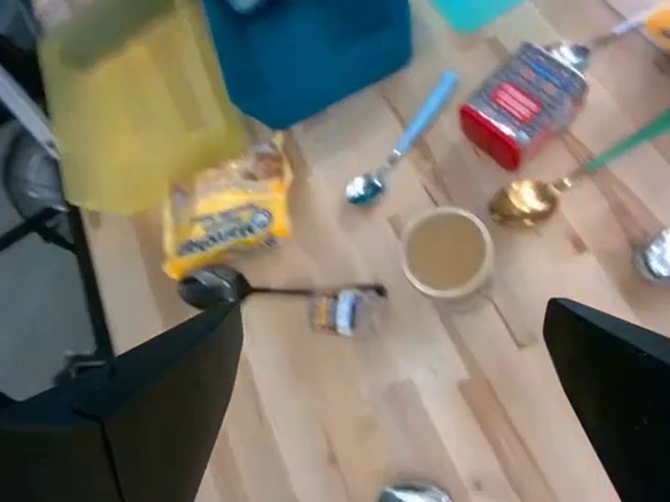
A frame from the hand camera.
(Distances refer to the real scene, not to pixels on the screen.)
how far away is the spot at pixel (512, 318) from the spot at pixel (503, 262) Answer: 47 mm
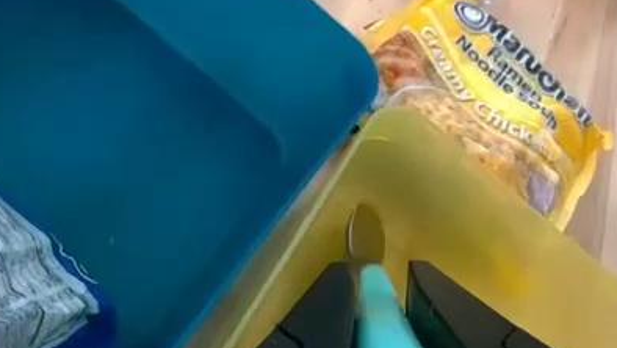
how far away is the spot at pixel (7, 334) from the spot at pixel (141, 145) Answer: 105 mm
